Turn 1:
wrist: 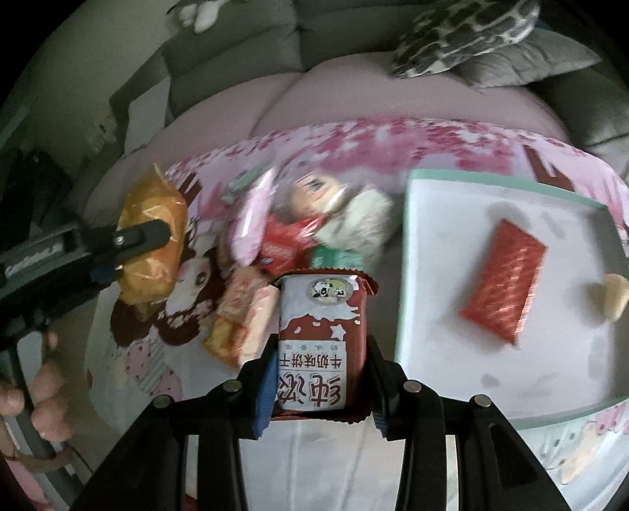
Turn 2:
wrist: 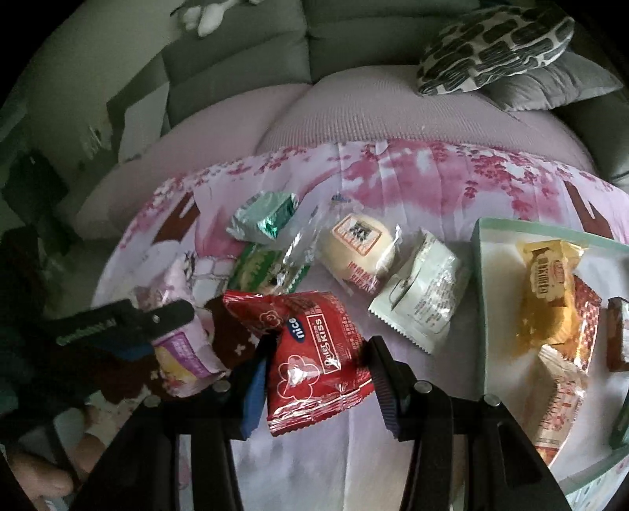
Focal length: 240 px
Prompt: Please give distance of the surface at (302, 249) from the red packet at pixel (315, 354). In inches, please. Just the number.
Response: 4.2

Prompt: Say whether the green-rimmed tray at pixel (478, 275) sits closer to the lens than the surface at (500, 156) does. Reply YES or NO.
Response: YES.

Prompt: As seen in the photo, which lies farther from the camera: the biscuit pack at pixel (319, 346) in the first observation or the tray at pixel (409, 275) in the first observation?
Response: tray

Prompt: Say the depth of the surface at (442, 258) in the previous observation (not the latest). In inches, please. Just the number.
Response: 7.9

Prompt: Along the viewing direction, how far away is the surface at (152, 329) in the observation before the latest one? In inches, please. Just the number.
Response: 10.9

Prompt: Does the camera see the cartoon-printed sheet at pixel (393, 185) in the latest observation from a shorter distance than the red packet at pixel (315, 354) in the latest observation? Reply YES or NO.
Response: NO.

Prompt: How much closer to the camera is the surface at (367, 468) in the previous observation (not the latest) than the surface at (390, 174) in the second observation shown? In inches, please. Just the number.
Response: 4.4

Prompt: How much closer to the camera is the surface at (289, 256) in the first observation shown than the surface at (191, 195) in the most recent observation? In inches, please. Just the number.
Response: 5.0

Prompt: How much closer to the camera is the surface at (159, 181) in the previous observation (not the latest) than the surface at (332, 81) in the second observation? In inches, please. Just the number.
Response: 15.4

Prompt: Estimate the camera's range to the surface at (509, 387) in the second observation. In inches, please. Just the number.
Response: 4.9

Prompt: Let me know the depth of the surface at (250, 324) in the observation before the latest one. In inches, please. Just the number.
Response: 8.1

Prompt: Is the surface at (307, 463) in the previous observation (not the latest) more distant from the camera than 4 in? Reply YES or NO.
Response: YES.

